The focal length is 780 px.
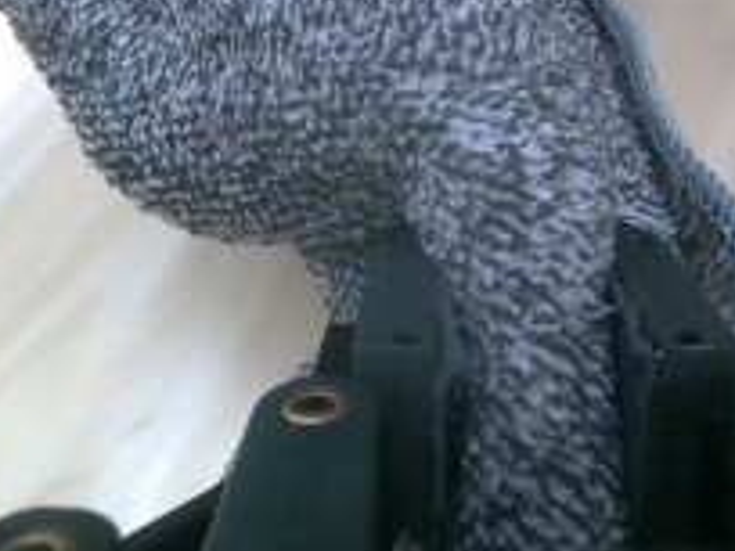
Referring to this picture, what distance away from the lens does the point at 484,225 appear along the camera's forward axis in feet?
0.278

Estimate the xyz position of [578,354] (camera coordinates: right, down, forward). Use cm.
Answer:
(2.2, 0.8, 7.9)

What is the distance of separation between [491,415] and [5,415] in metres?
0.131

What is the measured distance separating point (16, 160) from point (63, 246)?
0.091 ft

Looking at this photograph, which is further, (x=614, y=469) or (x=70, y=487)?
(x=70, y=487)

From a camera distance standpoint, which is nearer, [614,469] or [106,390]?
[614,469]

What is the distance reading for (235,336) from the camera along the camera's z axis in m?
0.179

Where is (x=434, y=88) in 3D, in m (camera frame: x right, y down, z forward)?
(0.008, -0.022, 0.090)

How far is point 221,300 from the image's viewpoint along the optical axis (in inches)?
7.17

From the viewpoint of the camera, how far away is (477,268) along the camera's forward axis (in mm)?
84

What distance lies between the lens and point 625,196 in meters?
0.098

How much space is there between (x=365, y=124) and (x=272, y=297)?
3.69 inches

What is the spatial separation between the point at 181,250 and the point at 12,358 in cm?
4.3

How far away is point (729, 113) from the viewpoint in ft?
0.650

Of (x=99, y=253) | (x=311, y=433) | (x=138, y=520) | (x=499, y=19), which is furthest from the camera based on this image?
(x=99, y=253)

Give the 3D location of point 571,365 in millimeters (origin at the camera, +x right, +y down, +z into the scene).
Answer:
(21, 9, 79)

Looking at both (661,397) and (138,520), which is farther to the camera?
(138,520)

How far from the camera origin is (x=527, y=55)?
0.297ft

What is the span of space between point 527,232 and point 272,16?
1.70 inches

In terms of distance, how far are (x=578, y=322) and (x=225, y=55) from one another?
0.055m

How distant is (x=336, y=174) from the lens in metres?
0.099

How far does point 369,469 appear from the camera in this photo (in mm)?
62

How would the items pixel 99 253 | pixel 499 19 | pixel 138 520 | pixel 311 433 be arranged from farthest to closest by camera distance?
pixel 99 253
pixel 138 520
pixel 499 19
pixel 311 433
